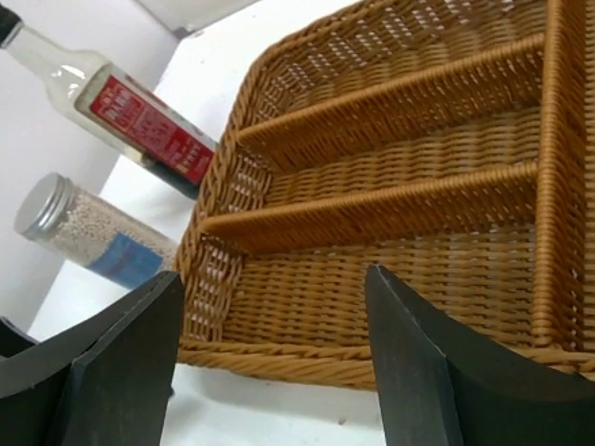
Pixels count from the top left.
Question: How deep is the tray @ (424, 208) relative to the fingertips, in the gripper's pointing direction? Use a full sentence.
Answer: Projected onto the approach axis, the distance from the fingertips to the tray @ (424, 208) comes to 11.2cm.

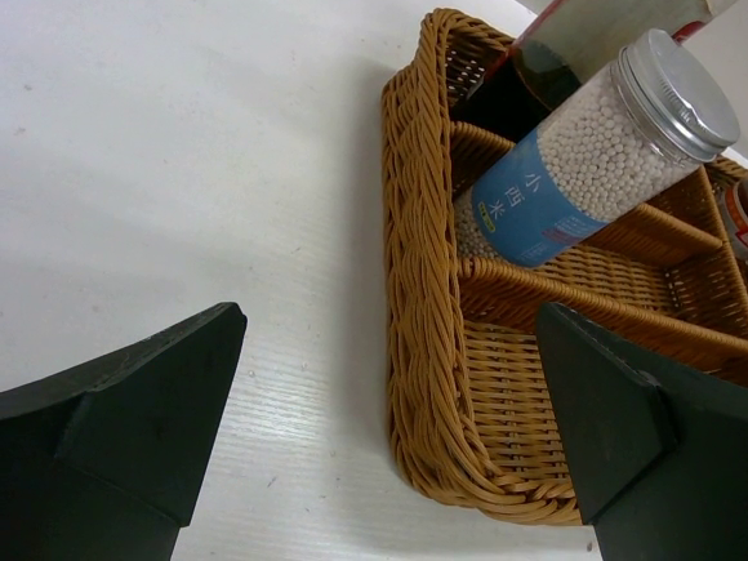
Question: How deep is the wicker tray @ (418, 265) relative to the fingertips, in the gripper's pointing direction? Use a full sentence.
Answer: Projected onto the approach axis, the distance from the fingertips to the wicker tray @ (418, 265) comes to 6.5cm.

